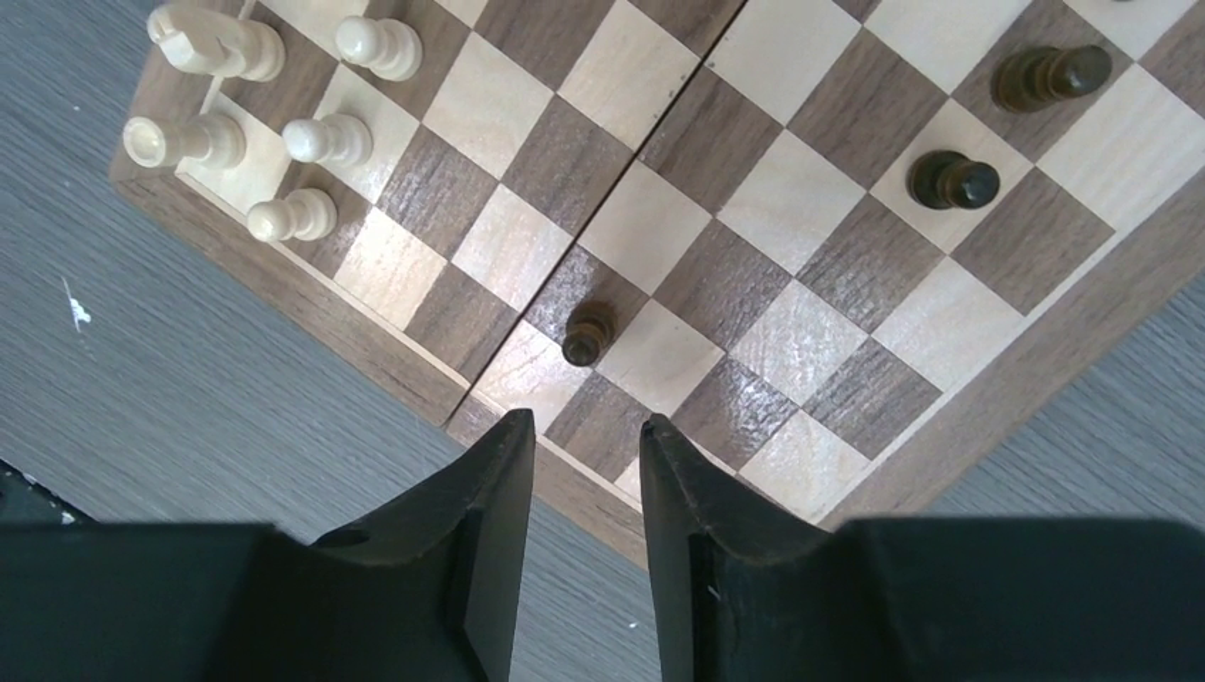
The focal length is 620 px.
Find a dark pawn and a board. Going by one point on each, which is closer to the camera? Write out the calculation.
Dark pawn: at (1043, 77), depth ≈ 14.1 cm
Board: at (645, 155), depth ≈ 17.7 cm
Depths: 14.1 < 17.7
Closer: dark pawn
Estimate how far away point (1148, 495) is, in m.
0.212
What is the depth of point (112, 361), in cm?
26.1
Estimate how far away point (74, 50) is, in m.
0.220
